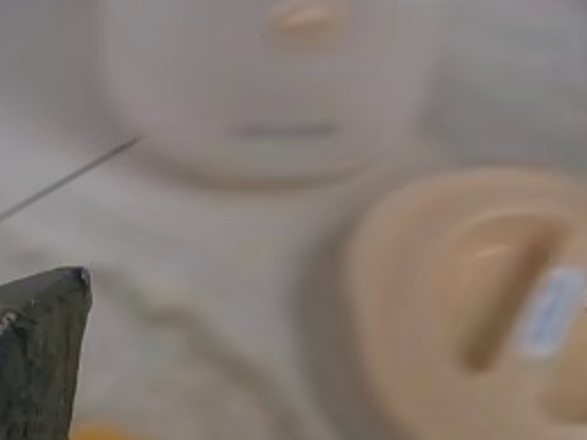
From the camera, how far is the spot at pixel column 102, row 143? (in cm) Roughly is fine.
Approximately 35 cm

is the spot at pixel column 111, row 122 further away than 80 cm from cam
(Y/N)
N

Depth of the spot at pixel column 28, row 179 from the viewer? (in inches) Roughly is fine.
Approximately 13 in

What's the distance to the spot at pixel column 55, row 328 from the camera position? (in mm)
Approximately 91 mm

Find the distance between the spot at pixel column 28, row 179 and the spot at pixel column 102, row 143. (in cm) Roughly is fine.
Approximately 3 cm

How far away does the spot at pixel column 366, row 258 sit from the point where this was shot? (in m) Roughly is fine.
Approximately 0.31 m

